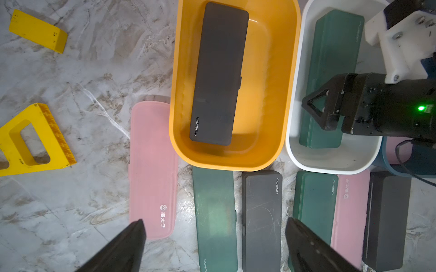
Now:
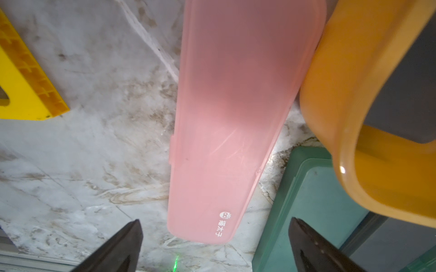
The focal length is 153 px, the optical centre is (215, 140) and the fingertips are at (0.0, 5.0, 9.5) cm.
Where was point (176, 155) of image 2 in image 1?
[132, 173]
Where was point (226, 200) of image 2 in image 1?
[162, 196]
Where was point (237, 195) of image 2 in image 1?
[167, 191]
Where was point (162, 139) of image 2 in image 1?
[125, 170]
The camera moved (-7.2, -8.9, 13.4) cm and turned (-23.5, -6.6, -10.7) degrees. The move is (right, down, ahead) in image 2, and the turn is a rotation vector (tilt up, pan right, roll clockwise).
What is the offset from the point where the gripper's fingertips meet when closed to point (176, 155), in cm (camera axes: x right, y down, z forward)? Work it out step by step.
Match in image 1: (132, 173)
Lens distortion: small, but non-square pixels can throw off triangulation
Depth ≈ 12.2 cm
Right of the camera = (x - centre x) · depth / focal length = (176 - 215) · 12.2 / 153 = -3.1 cm
Down from the camera = (y - centre y) · depth / focal length = (155 - 140) · 12.2 / 153 = 1.2 cm
From the fingertips = (right, down, depth) - fingertips = (-3.1, 1.2, 12.2) - (0.0, 5.0, 9.5) = (-3.1, -3.8, 2.7) cm
If I closed now, would that point be between the fingertips? no
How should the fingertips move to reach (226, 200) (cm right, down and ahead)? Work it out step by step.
Match in image 1: (162, 196)
Lens distortion: small
Without the rotation = (162, 196) rotated by (23.5, 6.6, 10.7) degrees = (180, 122)
Shift in y = 122 - 200 = -78 px
Pixels from centre = 122 - 140 = -18 px
Depth = (focal length · move down - pixels from centre · move ahead) / shift = (153 · (-8.9) - (-18) · 13.4) / (-78) = (-1361.7 - (-241.2)) / (-78) = -1120.5 / (-78) = 14.4 cm
Right of the camera ≈ 1.0 cm
Down from the camera ≈ 5.2 cm
From the fingertips = (right, down, depth) - fingertips = (1.0, 5.2, 14.4) - (0.0, 5.0, 9.5) = (1.0, 0.2, 4.9) cm
If I closed now, would that point be between the fingertips? no
